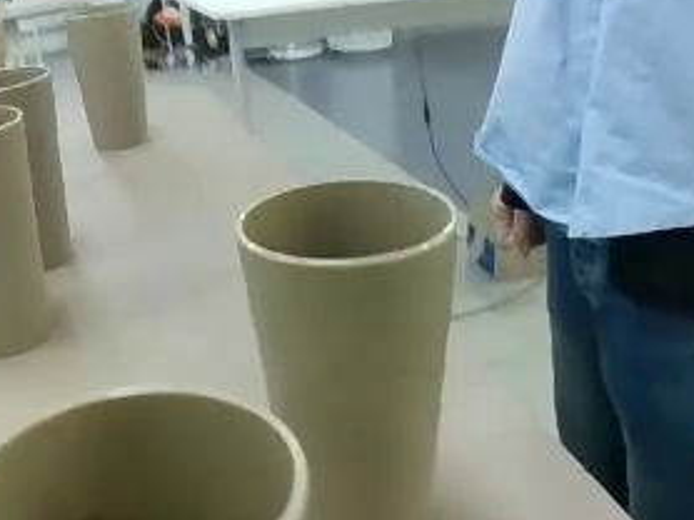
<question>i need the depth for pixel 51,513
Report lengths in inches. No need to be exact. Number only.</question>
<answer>9</answer>
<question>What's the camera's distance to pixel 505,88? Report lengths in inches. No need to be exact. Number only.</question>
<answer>29</answer>
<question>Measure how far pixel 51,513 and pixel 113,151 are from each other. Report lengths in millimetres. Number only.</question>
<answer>805</answer>
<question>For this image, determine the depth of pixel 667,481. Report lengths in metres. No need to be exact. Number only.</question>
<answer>0.75</answer>
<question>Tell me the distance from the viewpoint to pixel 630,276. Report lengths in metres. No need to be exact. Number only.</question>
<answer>0.70</answer>
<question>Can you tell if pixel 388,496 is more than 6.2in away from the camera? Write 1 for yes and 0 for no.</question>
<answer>1</answer>
